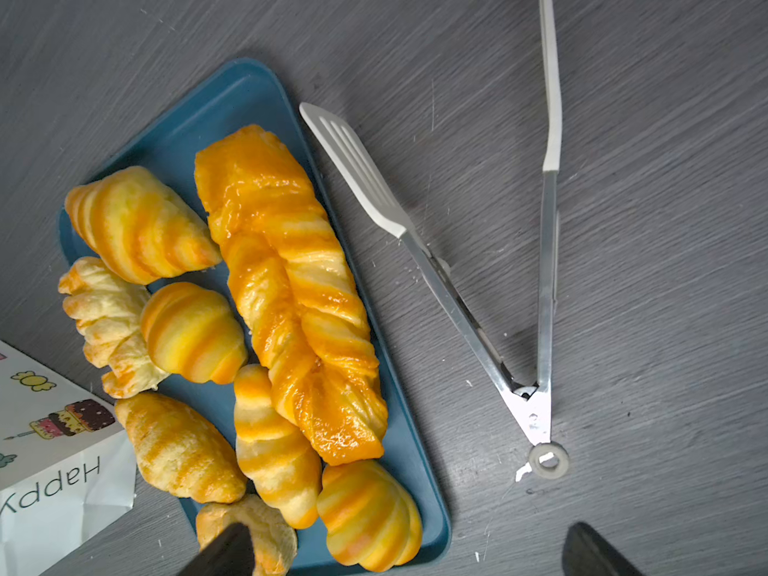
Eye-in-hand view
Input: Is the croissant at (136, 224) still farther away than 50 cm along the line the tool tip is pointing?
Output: no
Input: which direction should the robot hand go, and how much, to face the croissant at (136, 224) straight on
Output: left by 19.5 cm, then up by 3.3 cm
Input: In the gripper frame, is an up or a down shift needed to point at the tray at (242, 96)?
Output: up
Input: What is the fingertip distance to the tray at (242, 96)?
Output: 30.0 cm
